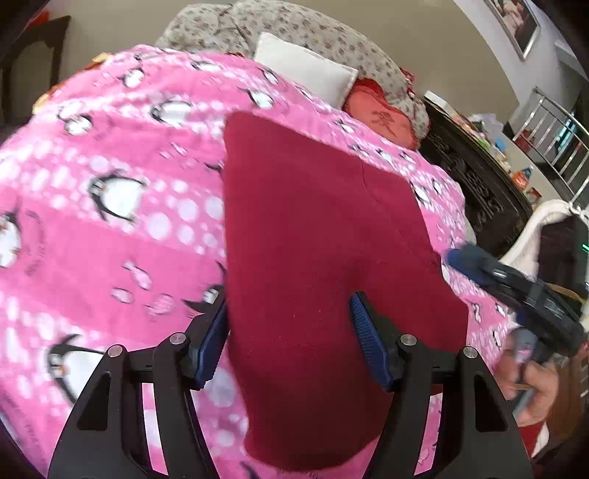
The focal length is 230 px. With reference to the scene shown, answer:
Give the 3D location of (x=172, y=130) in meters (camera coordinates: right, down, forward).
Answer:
(-0.134, -0.125, 0.208)

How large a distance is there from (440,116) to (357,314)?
4.901 feet

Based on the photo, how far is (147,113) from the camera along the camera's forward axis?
7.95 inches

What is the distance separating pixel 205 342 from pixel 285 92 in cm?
42.5

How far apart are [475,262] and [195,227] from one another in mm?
215

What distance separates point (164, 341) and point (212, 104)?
26.6 centimetres

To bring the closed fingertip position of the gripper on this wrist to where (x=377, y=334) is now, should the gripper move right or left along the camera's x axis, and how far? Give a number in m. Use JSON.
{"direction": "right", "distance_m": 0.034}

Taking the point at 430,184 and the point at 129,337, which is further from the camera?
the point at 430,184

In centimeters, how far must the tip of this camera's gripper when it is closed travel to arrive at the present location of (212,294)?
5.7

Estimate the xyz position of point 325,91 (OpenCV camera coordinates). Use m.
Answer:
(0.122, -0.539, 0.685)

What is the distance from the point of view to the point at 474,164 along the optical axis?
84.5 centimetres

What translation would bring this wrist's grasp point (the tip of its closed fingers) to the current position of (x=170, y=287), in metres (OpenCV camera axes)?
(-0.082, -0.004, 0.006)

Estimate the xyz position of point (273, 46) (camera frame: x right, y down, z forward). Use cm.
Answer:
(-6.5, -71.2, 60.2)

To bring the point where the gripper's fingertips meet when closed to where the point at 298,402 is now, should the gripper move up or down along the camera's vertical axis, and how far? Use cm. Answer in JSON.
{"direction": "down", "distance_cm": 4.1}

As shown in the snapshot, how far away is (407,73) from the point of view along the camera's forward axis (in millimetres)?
873

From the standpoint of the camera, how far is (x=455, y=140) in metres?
0.95

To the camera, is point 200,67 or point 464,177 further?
point 464,177

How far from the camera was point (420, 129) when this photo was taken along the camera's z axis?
96.4 centimetres

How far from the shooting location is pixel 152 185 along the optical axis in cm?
16.6

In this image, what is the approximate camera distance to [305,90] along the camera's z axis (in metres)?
0.45

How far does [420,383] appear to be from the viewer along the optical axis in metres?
0.05

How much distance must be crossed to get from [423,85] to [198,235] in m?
1.68

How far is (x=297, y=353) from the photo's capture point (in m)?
0.10

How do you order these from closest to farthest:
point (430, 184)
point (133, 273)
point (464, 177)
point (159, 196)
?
point (133, 273) < point (159, 196) < point (430, 184) < point (464, 177)

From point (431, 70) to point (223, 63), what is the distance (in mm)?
1476

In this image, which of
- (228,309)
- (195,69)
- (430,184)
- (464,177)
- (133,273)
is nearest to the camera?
(228,309)

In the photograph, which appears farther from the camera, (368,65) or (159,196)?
(368,65)
